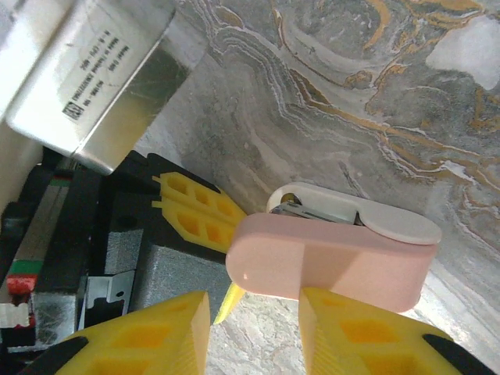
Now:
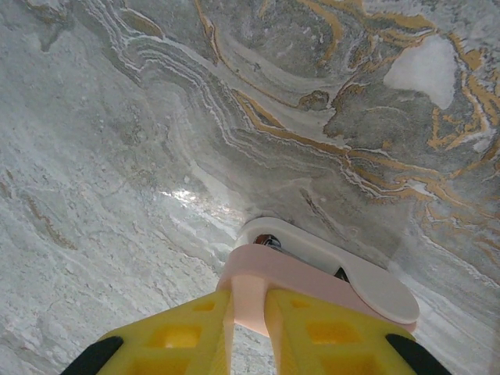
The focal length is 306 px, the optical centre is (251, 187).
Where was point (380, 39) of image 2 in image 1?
[425, 22]
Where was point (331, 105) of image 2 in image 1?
[374, 84]
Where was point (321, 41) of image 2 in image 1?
[369, 26]
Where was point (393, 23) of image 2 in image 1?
[439, 6]
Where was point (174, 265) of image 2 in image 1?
hidden
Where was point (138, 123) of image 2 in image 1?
[216, 96]
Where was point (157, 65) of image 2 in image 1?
[236, 49]
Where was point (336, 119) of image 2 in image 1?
[377, 97]
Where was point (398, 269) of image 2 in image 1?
hidden
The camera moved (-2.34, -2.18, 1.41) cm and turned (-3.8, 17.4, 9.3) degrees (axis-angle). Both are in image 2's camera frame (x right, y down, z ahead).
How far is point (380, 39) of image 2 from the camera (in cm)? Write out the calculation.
In image 1: (425, 22)
Lens distortion: small
With the camera's turn undone = (425, 22) rotated by (3.8, -17.4, -9.3) degrees = (294, -4)
Shift in x = 294 - 380 = -86 px
Pixels from centre = 294 - 251 = 43 px
Depth = (focal length * move right - pixels from centre * move ahead) / shift = (306 * (-2.34) - 43 * 1.41) / (-86) = (-716.04 - 60.63) / (-86) = -776.67 / (-86) = 9.0 cm
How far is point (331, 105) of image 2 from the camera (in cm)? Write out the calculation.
In image 1: (374, 84)
Lens distortion: small
With the camera's turn undone = (374, 84) rotated by (3.8, -17.4, -9.3) degrees = (258, 57)
Shift in x = 258 - 331 = -73 px
Pixels from centre = 258 - 251 = 7 px
Depth = (focal length * move right - pixels from centre * move ahead) / shift = (306 * (-2.34) - 7 * 1.41) / (-73) = (-716.04 - 9.87) / (-73) = -725.91 / (-73) = 9.9 cm
